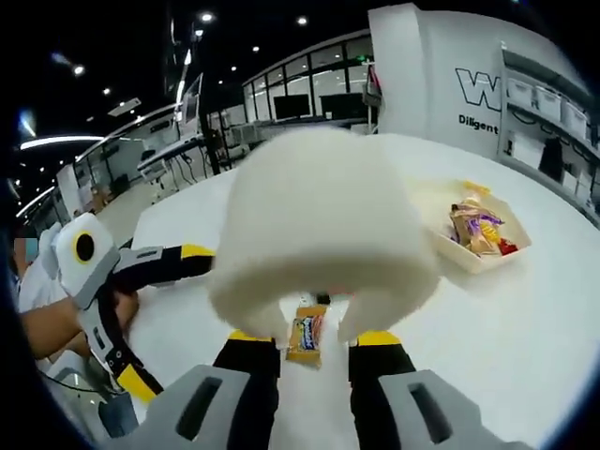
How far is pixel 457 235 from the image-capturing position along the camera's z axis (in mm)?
186

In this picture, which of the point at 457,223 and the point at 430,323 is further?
the point at 457,223

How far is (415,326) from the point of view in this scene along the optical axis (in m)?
0.130

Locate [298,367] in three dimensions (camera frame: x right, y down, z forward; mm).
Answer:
(-9, 94, 116)

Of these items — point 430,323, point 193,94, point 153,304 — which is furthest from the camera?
point 193,94

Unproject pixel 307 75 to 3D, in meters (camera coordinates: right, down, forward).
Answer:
(-0.077, -3.314, 3.144)

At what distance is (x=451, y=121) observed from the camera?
166.5 cm

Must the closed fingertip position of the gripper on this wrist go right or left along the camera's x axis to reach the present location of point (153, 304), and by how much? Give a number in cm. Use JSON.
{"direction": "left", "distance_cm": 19.2}

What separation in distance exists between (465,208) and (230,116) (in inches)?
203.88

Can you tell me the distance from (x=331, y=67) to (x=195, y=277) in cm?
409.7

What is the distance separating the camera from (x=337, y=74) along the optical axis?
8.991 feet

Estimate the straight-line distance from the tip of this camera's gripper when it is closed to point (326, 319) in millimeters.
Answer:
24

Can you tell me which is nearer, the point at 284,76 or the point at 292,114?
the point at 292,114

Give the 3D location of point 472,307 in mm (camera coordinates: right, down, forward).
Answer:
(147, 68, 128)

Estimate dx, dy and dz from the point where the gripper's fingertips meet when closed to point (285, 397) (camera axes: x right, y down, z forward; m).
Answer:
(-0.029, 0.053, -0.030)

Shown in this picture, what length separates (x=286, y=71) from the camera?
11.199 feet

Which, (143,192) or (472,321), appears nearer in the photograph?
(472,321)

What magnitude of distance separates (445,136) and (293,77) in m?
3.454

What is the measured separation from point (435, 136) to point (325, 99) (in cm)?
195.4

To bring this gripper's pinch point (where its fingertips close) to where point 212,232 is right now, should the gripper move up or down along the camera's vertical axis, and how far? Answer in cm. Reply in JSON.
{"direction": "up", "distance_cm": 5.9}

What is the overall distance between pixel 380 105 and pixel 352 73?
4.162 feet

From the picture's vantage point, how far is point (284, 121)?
7.850ft

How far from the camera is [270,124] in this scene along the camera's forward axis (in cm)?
247.3

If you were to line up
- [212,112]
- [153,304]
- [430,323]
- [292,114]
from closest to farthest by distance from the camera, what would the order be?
[430,323] < [153,304] < [212,112] < [292,114]

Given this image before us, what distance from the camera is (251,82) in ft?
13.709

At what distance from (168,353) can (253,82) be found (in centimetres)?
611.0

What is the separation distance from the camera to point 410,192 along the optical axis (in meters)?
0.284
